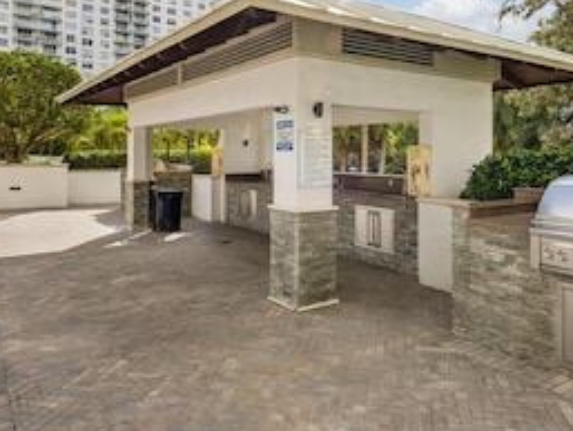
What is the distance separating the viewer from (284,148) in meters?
6.62

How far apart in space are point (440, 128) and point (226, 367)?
4.71 m

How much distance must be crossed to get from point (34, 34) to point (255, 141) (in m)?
77.8

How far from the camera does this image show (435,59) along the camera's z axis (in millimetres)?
7286

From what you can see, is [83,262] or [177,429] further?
[83,262]

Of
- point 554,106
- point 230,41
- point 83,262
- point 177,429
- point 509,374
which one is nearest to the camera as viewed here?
point 177,429

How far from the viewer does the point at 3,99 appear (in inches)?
670

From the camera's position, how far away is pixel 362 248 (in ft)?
30.8

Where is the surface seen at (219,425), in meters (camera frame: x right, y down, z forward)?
(-0.44, 1.45, 3.95)

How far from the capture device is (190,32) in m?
6.58

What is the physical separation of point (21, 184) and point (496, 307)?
16.0 metres

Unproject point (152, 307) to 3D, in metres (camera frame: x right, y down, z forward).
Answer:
(-1.63, 1.07, 6.88)

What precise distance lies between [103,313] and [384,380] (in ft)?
12.1

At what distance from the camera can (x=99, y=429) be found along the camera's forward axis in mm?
3968

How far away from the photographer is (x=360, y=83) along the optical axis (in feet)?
21.7

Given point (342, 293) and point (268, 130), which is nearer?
point (342, 293)

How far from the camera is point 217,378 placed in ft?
15.5

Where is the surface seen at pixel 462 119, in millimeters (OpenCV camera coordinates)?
(2822, -1561, 7739)

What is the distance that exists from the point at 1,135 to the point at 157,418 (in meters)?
16.2

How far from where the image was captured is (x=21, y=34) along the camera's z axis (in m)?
77.8

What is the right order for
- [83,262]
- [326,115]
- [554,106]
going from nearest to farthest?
[326,115], [83,262], [554,106]

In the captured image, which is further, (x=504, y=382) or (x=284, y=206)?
(x=284, y=206)

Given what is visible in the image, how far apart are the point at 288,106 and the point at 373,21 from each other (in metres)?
1.63
